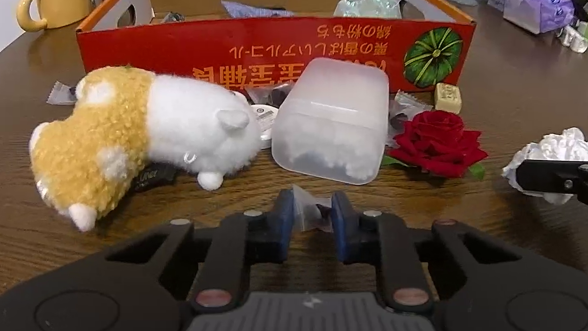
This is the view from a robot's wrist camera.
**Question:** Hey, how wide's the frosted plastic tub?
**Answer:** 6.4 cm

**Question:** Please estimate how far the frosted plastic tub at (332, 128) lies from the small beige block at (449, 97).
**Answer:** Around 14.1 cm, point to point.

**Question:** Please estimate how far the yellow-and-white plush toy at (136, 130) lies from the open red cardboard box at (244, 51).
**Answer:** Best guess: 10.5 cm.

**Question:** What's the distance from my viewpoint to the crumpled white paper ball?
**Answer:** Close to 17.0 cm.

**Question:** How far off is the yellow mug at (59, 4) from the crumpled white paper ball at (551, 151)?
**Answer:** ~60.0 cm

